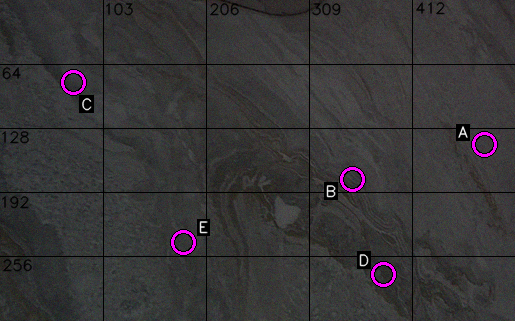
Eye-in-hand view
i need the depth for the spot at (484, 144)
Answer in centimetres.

37.7 cm

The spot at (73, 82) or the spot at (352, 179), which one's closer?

the spot at (73, 82)

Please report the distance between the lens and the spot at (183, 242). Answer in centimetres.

29.2 cm

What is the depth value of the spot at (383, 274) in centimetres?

33.9 cm

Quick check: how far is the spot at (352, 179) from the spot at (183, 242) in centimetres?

13.0 cm

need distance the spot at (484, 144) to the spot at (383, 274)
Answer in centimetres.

15.2 cm

